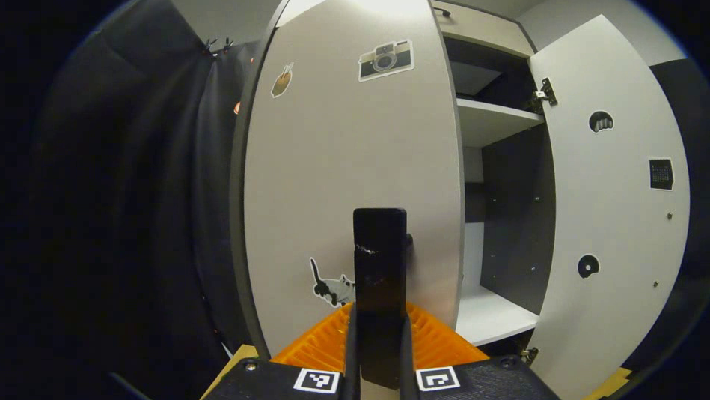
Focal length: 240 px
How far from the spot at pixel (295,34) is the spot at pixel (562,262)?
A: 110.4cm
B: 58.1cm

B

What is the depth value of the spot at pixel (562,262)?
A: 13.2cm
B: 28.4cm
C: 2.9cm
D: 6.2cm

B

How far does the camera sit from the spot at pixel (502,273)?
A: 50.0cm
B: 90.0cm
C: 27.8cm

A

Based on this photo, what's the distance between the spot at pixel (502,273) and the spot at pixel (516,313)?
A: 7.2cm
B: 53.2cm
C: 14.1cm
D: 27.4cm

C

